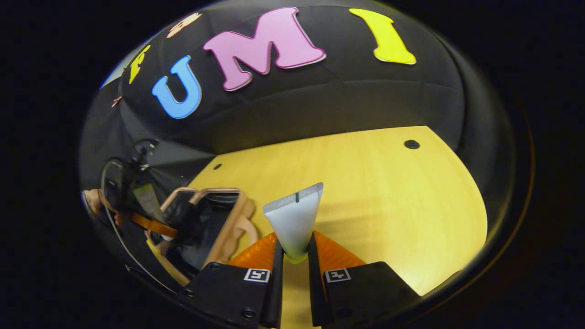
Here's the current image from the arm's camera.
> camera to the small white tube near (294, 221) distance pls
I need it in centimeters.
around 8.9 cm
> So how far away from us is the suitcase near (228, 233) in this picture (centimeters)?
around 25.5 cm
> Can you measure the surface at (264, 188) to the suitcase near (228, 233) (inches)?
around 8.3 in
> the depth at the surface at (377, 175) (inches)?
around 13.0 in
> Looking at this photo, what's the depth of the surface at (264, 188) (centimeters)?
around 44.4 cm
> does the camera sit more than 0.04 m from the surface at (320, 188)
yes
